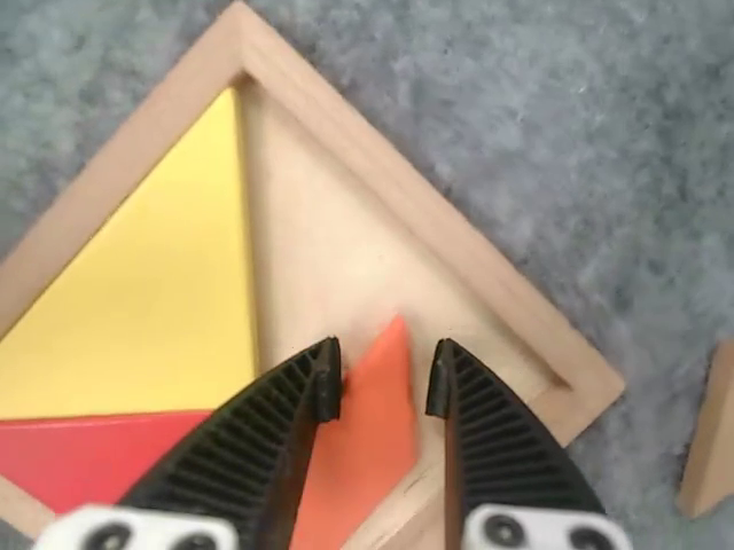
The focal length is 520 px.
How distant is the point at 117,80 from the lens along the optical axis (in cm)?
11.3

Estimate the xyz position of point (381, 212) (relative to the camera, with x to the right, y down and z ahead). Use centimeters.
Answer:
(0.5, -1.3, 11.9)

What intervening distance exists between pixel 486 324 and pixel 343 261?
38 millimetres

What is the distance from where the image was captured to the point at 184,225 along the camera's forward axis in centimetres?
11.3

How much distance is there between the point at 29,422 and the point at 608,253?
14.1cm

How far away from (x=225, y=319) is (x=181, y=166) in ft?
0.11

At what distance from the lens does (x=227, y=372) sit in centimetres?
11.9

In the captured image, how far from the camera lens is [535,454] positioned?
0.09 meters

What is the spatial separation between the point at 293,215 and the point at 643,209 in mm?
84

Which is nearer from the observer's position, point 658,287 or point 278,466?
point 278,466

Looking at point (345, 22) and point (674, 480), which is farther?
point (674, 480)

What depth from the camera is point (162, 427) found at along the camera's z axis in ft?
0.39

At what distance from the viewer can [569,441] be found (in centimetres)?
12.9

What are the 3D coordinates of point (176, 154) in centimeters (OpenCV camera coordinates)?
(-3.9, -2.4, 11.0)

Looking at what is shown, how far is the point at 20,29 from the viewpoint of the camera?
0.11 metres

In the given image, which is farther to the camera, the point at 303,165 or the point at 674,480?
the point at 674,480

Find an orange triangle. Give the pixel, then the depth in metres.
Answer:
[367, 458], 0.130 metres

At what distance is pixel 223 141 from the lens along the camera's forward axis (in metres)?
0.11
